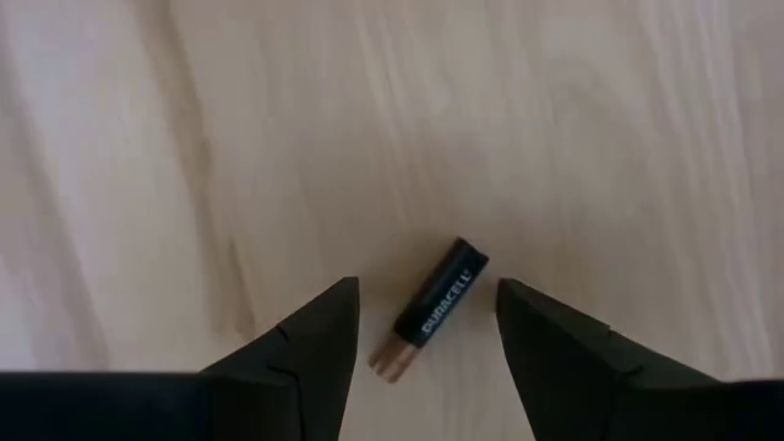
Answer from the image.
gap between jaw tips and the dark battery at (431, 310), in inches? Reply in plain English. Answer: The straight-line distance between the gripper tips and the dark battery at (431, 310) is 0.2 inches.
